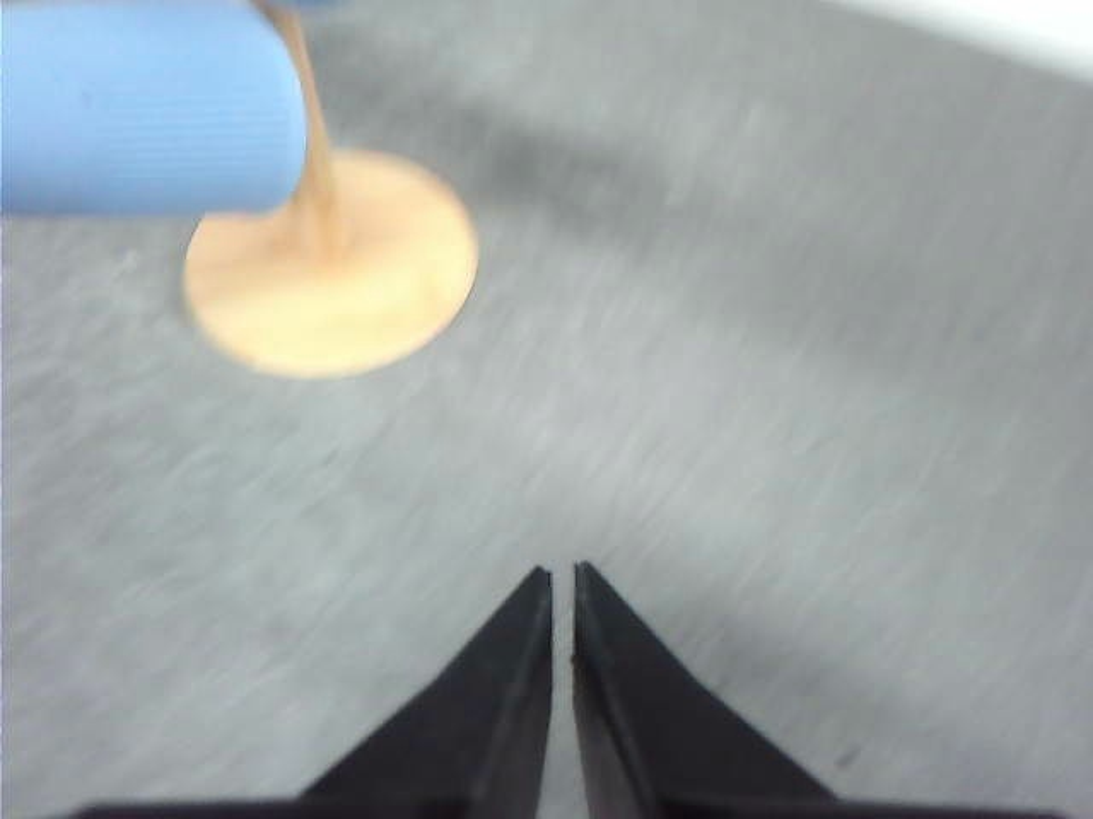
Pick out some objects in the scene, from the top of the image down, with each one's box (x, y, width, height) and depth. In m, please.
- blue cylinder: [0, 0, 306, 215]; 0.230 m
- wooden stand: [184, 7, 292, 370]; 0.406 m

